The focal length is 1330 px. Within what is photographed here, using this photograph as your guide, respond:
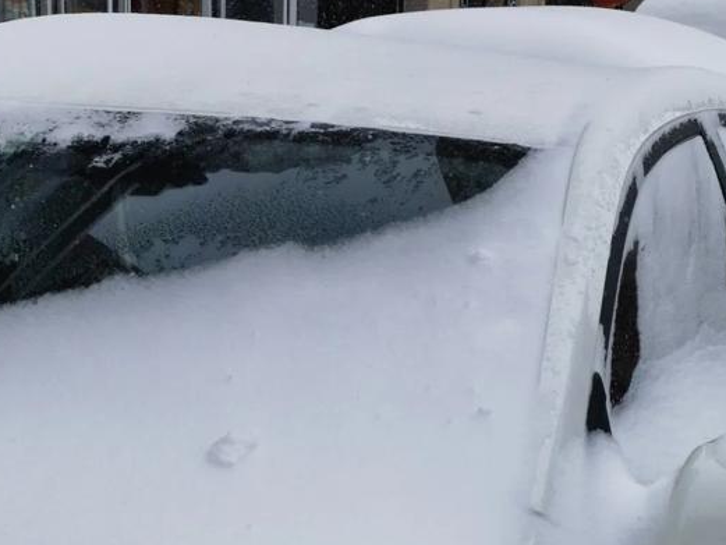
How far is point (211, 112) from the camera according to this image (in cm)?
229

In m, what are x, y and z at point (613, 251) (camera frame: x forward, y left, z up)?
(1.98, -0.38, 0.03)

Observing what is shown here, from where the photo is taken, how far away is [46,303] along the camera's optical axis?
2.03 metres

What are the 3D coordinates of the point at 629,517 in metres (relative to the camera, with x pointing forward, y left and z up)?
(1.65, -0.34, -0.31)

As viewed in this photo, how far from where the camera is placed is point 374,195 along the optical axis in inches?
81.3

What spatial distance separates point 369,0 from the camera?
70.0 feet

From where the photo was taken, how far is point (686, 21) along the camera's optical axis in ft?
27.3

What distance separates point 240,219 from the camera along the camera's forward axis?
208 centimetres

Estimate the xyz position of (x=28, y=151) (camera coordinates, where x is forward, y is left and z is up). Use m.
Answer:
(2.31, 0.56, 0.20)

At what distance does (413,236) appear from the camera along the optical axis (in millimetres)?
1986

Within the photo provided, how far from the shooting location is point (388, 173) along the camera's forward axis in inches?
82.6

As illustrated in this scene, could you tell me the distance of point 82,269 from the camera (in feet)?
6.79
